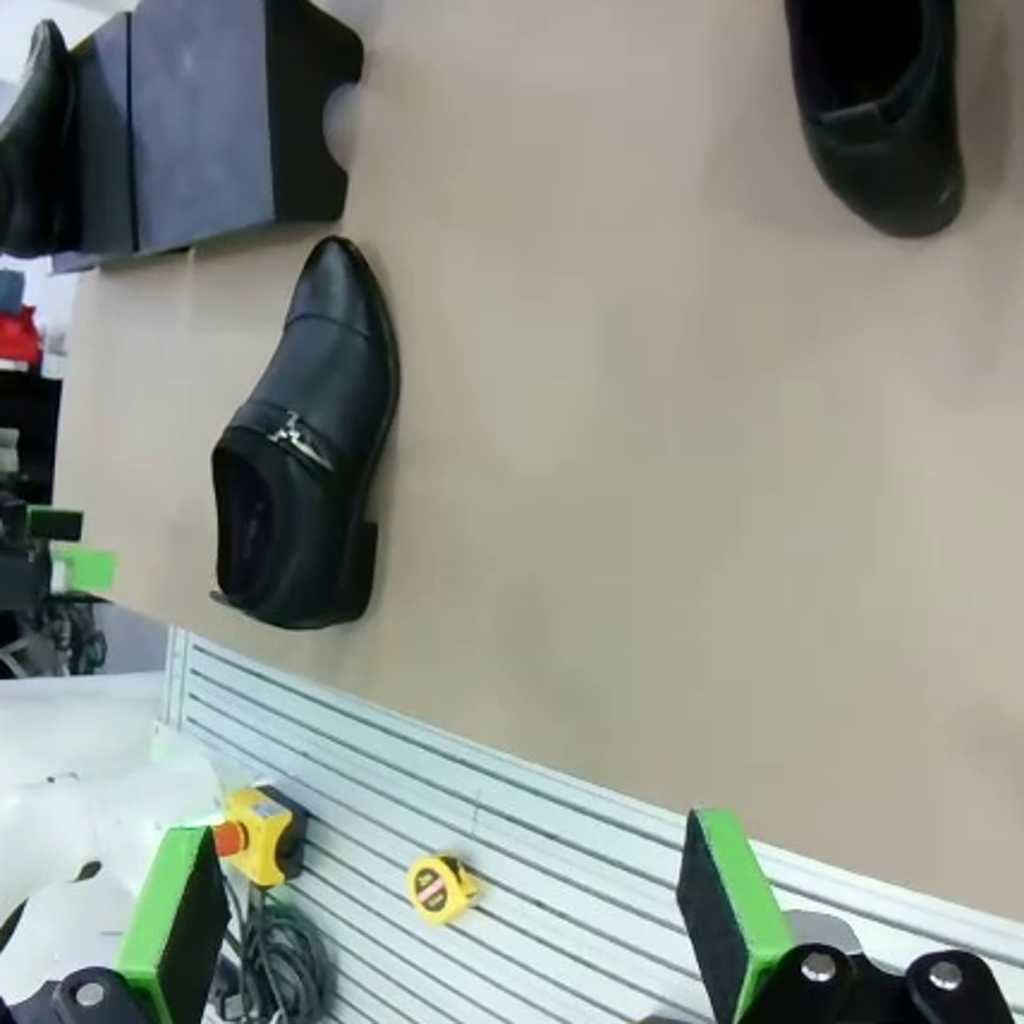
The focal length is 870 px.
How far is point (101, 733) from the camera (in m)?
2.034
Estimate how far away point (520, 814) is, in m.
0.678
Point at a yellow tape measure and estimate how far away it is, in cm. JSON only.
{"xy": [441, 884], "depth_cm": 70.8}
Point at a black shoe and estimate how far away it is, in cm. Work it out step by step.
Pixel: (297, 458)
Endpoints: (232, 422), (384, 442)
Size in the image = sqrt((384 - 232)**2 + (442 - 422)**2) = 153 px
True size ~ 10.0 cm
Depth = focal length * true size / size in the image = 870 * 10.0 / 153 = 56.9 cm
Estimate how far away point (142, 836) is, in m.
0.875
